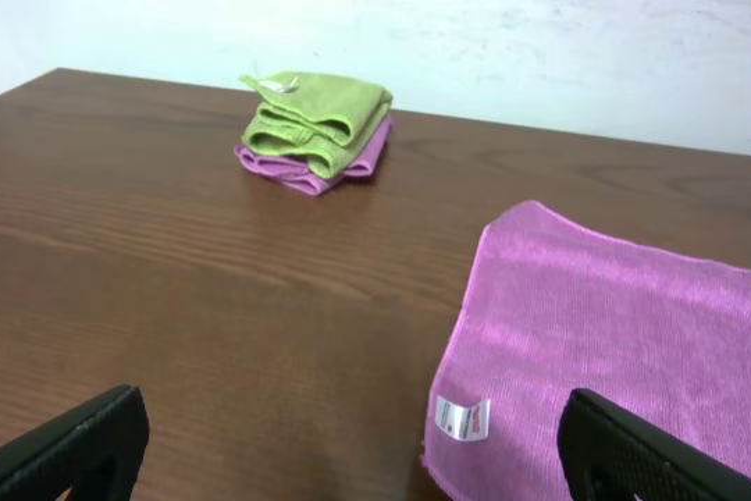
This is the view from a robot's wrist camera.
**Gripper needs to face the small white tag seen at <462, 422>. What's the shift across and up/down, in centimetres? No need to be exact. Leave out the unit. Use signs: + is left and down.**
[-7, 13]

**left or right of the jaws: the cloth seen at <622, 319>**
right

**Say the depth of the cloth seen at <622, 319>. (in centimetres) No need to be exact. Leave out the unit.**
33

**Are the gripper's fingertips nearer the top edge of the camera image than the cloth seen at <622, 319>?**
no

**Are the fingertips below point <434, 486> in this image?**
no

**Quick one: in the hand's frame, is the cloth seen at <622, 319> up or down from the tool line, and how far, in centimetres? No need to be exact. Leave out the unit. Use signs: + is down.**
12

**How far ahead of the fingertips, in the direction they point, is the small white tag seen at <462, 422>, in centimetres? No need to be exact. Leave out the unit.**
12

